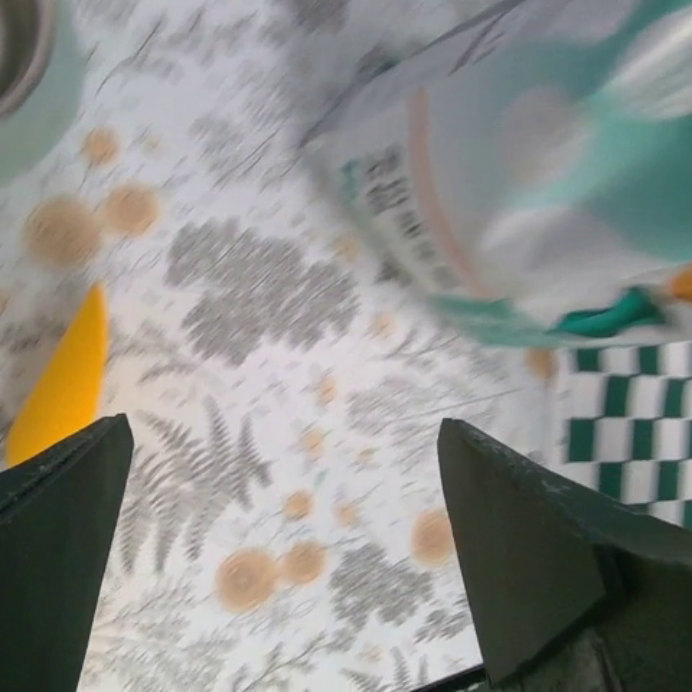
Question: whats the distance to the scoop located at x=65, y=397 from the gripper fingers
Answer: ~18.3 cm

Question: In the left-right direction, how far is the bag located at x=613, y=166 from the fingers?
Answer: 12.4 cm right

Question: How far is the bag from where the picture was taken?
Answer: ~23.4 cm

